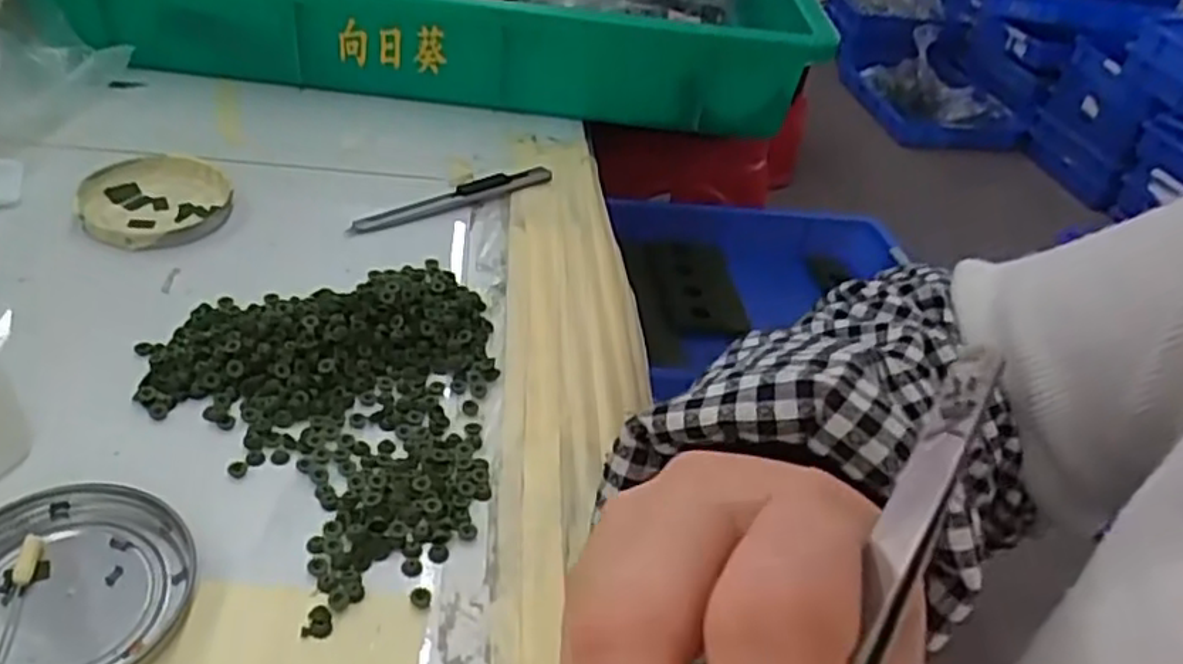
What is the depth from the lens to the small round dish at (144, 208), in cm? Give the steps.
Opposite edges: (75, 210), (233, 190)
Real size parallel to the image plane ≈ 8.6 cm
Apparent size = √((233 - 75)² + (210 - 190)²) = 159 px
Focal length ≈ 860 px
Distance from the camera = focal length × real size / apparent size = 860 × 8.6 / 159 = 46.5 cm
